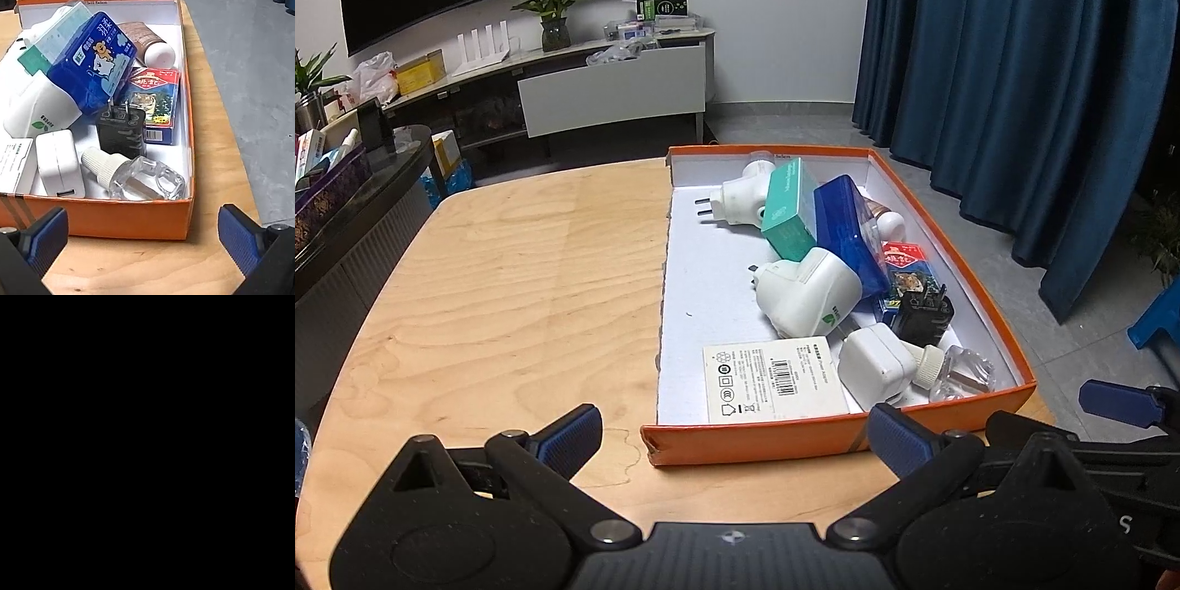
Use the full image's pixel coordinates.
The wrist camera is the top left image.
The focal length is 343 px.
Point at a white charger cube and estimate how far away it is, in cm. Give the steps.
Location: (58, 165)
Opposite edges: (38, 171), (79, 162)
Span in the image = √((79 − 38)² + (171 − 162)²) = 42 px
Actual span ≈ 2.8 cm
Distance = focal length × actual span / span in the image = 343 × 2.8 / 42 = 22.9 cm
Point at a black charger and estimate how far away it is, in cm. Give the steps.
Location: (121, 133)
Opposite edges: (97, 132), (145, 131)
Span in the image = √((145 − 97)² + (132 − 131)²) = 48 px
Actual span ≈ 3.5 cm
Distance = focal length × actual span / span in the image = 343 × 3.5 / 48 = 25.0 cm
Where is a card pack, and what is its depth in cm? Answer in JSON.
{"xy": [155, 102], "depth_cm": 30.0}
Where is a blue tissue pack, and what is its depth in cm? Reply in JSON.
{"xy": [90, 66], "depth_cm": 27.6}
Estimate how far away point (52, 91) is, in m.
0.260
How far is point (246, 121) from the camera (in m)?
0.892
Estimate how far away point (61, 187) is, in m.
0.228
